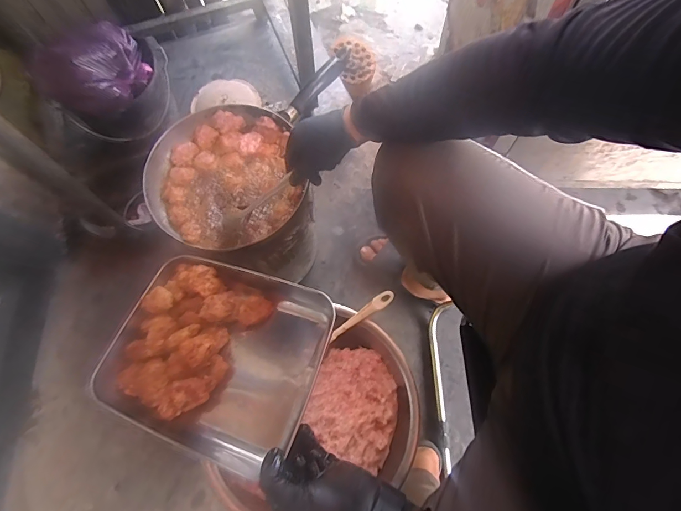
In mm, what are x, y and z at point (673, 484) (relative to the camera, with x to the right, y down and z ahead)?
(185, 127, 211)

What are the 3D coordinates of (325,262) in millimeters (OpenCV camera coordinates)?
(-38, 18, 982)

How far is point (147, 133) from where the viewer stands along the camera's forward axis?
83.6cm

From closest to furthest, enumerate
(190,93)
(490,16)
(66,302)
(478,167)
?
(478,167)
(490,16)
(66,302)
(190,93)

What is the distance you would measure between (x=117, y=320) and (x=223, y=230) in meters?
0.50

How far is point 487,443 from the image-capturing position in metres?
0.50

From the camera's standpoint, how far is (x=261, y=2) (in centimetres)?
103.5

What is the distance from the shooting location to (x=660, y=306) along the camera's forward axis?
0.24 meters

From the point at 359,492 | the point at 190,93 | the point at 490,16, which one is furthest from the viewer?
the point at 190,93

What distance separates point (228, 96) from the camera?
3.151ft

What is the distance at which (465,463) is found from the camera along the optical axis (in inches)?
19.49

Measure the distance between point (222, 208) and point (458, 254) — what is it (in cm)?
41.6

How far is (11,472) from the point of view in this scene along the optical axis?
2.410ft

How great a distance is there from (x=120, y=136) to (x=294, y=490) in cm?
79.5

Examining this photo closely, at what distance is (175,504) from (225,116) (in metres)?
0.80

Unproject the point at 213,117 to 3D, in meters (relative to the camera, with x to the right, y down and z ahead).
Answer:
(-0.239, -0.261, 0.714)

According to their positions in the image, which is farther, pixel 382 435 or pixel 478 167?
pixel 382 435

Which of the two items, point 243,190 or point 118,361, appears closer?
point 118,361

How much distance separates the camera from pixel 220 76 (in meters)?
1.04

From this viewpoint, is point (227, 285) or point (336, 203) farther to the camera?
point (336, 203)

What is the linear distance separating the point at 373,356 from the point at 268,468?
0.28 metres

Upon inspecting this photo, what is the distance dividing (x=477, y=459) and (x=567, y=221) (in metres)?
0.32

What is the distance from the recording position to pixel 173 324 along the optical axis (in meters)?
0.48
